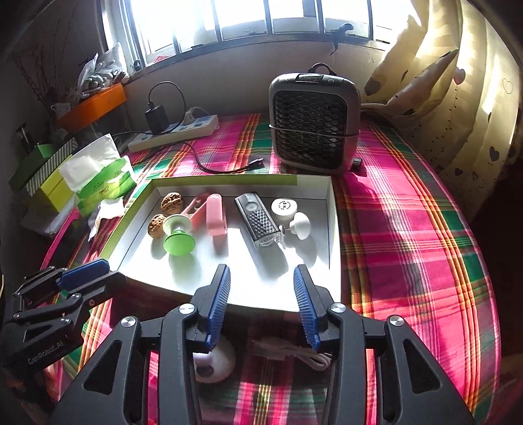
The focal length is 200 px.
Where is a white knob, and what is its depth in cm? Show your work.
Pixel: (299, 223)
Edges: (292, 219), (310, 232)
Size in the image = sqrt((310 - 292)^2 + (232 - 219)^2) = 22 px
True size ≈ 2.1 cm
Depth = focal length * true size / size in the image = 200 * 2.1 / 22 = 19.1 cm
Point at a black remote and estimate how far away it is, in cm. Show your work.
Pixel: (259, 221)
Edges: (245, 225), (269, 214)
Size in the image = sqrt((269 - 245)^2 + (225 - 214)^2) = 26 px
True size ≈ 2.5 cm
Depth = focal length * true size / size in the image = 200 * 2.5 / 26 = 19.2 cm
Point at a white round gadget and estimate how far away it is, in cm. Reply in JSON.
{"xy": [216, 360], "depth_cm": 11.8}
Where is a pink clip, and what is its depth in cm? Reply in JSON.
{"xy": [216, 213], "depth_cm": 20.8}
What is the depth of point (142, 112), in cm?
53.0
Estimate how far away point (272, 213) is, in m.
0.207
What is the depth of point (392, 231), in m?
0.189
